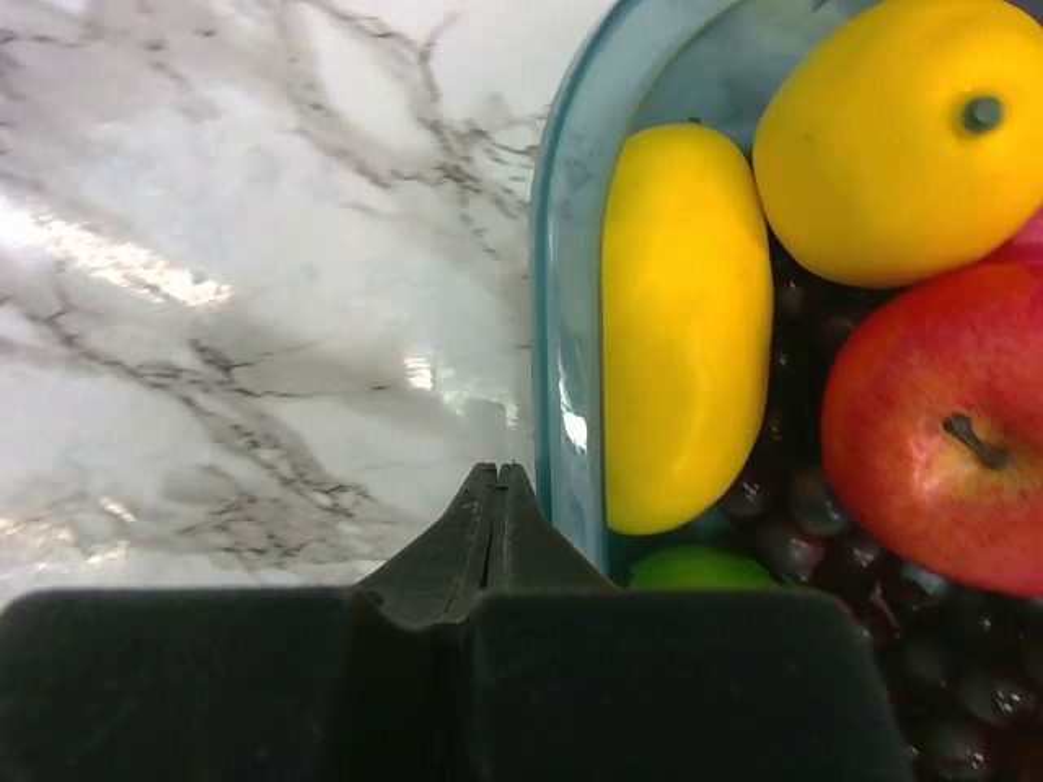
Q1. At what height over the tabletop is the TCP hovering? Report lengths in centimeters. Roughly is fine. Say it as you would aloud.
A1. six centimetres

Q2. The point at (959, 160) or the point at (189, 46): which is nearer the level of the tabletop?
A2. the point at (189, 46)

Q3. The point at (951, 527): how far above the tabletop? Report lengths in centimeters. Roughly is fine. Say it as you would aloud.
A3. ten centimetres

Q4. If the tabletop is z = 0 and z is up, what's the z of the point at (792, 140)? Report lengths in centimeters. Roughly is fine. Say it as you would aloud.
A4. seven centimetres

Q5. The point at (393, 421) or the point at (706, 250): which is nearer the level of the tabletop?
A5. the point at (393, 421)

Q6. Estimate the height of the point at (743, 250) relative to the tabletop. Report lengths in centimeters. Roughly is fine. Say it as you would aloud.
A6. six centimetres

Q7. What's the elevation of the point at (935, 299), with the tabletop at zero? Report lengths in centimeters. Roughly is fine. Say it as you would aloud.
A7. nine centimetres

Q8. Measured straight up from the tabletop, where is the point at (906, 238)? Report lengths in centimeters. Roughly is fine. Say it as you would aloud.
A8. eight centimetres

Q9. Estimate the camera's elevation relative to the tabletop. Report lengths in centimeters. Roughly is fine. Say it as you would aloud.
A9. twenty-one centimetres

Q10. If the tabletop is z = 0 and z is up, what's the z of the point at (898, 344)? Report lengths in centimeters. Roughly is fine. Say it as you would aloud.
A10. eight centimetres

